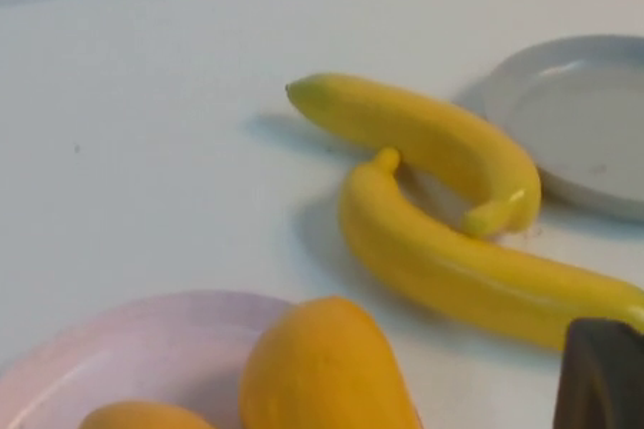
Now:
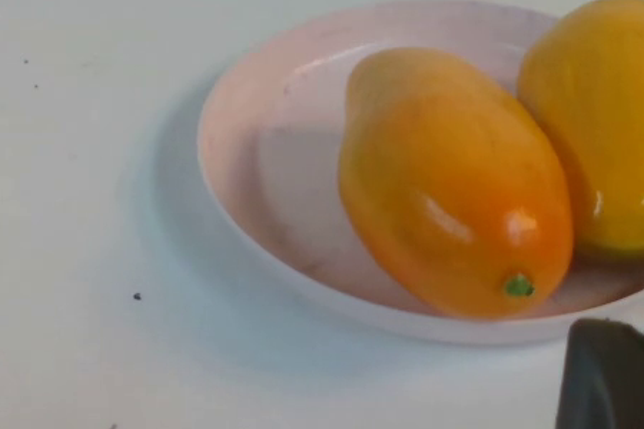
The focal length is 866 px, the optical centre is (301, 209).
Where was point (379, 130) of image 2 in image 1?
out of view
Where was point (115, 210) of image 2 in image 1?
out of view
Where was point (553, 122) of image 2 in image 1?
out of view
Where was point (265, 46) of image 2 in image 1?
out of view
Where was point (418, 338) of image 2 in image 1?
out of view
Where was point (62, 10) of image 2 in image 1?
out of view
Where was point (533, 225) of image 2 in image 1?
out of view
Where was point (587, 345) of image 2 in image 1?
on the gripper
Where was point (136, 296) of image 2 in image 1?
out of view
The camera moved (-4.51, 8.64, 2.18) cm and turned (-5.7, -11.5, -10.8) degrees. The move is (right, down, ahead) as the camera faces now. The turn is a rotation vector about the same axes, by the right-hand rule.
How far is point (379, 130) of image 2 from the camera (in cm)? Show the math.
In image 1: out of view, so can't triangulate
Depth by eye: about 24.9 cm
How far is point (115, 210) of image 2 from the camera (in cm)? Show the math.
In image 1: out of view, so can't triangulate
Depth by eye: about 31.1 cm
